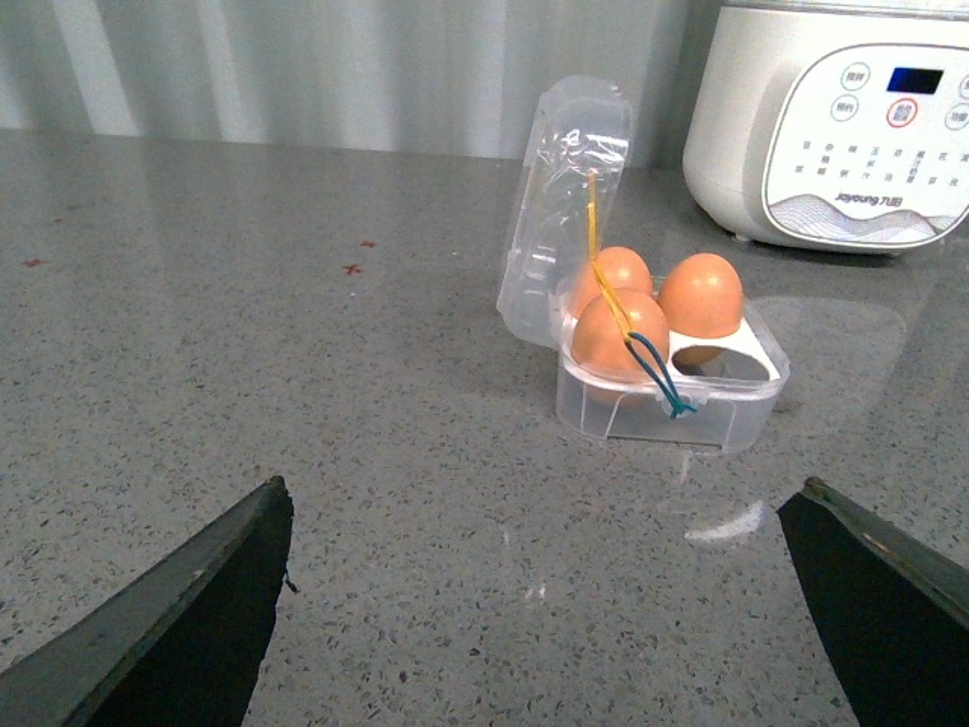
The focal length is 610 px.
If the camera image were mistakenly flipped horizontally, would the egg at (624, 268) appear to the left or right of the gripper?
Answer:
left
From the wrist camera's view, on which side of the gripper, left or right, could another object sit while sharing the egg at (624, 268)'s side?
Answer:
right
